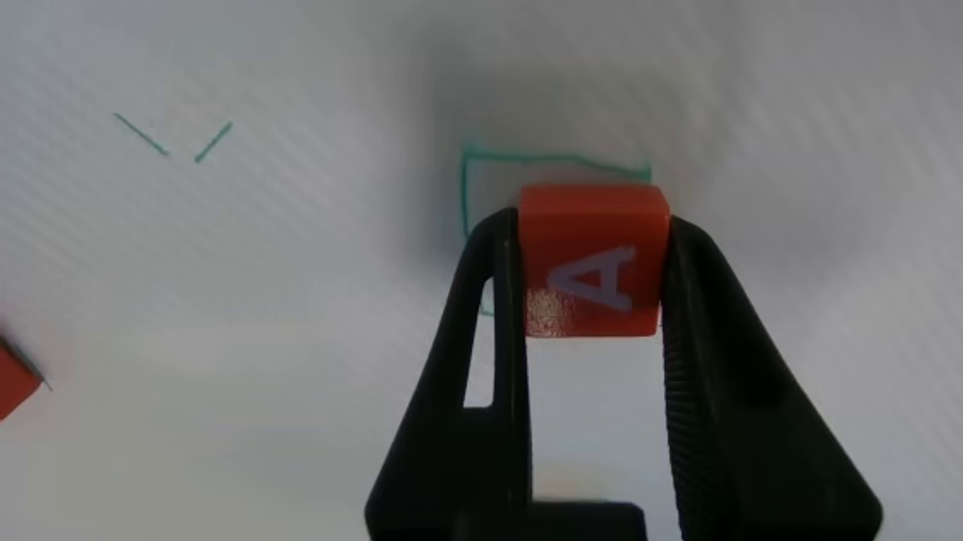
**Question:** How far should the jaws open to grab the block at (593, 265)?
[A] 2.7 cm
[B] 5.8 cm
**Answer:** A

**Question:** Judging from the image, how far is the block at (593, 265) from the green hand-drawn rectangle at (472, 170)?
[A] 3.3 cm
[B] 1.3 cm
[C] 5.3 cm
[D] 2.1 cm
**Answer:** A

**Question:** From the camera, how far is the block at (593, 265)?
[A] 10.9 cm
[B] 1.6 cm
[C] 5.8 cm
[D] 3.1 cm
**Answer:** A

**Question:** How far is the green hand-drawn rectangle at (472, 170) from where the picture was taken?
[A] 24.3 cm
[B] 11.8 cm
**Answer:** B

